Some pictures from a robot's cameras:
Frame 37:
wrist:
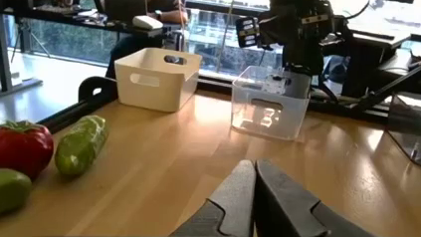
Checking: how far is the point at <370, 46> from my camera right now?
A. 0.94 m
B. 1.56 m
A. 0.94 m
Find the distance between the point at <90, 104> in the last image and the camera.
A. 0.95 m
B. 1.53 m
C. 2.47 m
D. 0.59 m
D. 0.59 m
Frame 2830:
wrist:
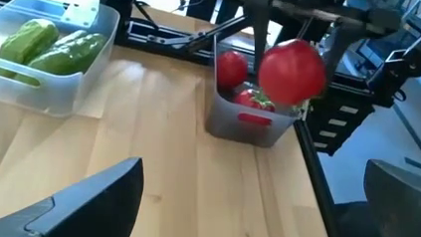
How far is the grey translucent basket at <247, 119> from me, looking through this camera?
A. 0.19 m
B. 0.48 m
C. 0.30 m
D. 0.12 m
B. 0.48 m
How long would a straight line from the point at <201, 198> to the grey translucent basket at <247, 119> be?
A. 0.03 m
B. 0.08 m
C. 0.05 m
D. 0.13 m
D. 0.13 m
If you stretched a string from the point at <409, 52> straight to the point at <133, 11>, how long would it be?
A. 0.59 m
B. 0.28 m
A. 0.59 m
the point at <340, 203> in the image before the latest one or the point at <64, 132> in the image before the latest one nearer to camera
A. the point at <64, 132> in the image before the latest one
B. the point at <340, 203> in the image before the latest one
B. the point at <340, 203> in the image before the latest one
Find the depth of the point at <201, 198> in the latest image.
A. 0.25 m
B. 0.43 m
B. 0.43 m
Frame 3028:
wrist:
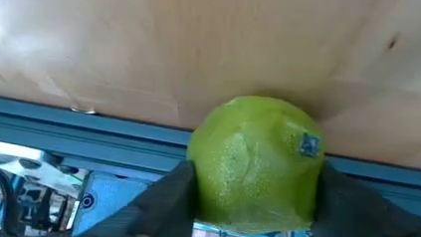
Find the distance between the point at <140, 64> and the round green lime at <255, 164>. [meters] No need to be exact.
0.05 m.
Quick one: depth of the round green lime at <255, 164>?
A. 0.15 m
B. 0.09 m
B. 0.09 m
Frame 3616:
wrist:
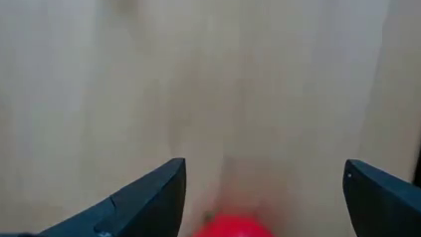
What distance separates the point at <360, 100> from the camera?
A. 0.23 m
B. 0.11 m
A. 0.23 m
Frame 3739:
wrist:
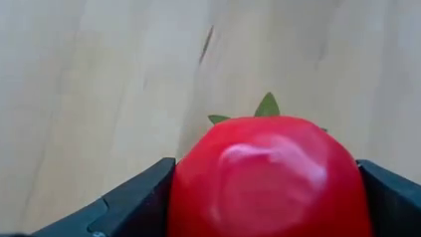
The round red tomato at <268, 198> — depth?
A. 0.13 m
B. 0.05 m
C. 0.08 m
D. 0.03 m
C. 0.08 m
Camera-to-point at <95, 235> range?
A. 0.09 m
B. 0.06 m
B. 0.06 m
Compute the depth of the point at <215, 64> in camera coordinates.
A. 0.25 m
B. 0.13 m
A. 0.25 m
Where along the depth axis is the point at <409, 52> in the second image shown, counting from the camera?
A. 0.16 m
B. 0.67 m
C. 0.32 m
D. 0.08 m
B. 0.67 m
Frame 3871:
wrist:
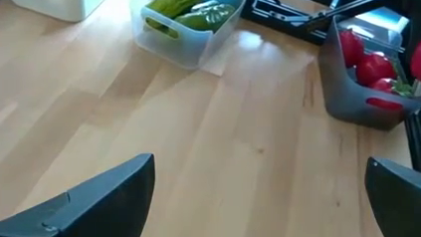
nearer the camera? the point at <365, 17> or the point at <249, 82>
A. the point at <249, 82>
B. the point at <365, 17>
A. the point at <249, 82>
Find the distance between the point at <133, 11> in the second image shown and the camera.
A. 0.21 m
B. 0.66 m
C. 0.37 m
B. 0.66 m
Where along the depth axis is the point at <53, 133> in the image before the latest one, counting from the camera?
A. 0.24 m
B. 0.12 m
A. 0.24 m
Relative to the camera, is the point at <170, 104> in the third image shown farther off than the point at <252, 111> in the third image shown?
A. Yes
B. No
A. Yes
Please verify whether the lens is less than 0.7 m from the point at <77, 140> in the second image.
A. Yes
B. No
A. Yes
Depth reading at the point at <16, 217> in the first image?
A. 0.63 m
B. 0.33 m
B. 0.33 m
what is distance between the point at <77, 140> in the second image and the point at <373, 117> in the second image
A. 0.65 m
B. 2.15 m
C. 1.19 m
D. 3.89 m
B. 2.15 m
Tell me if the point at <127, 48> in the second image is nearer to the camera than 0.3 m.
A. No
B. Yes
A. No
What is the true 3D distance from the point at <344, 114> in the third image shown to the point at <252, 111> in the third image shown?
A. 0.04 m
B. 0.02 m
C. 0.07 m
A. 0.04 m
